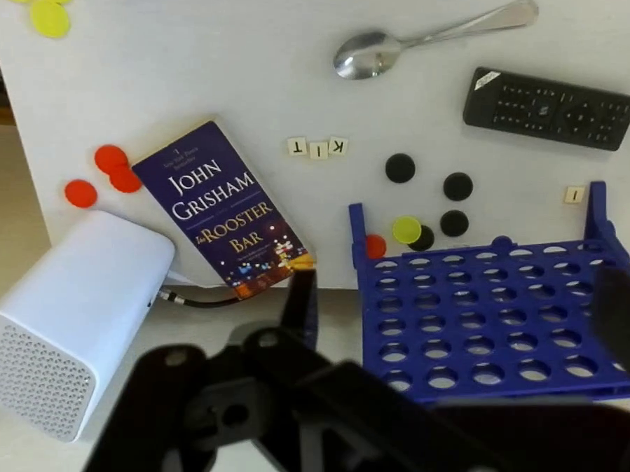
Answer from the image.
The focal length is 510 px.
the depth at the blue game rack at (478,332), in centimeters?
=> 43.0
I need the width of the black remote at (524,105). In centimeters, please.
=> 5.3
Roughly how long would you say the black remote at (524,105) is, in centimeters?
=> 16.2
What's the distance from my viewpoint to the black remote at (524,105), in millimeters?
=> 488
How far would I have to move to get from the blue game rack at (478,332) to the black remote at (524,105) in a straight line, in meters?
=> 0.220
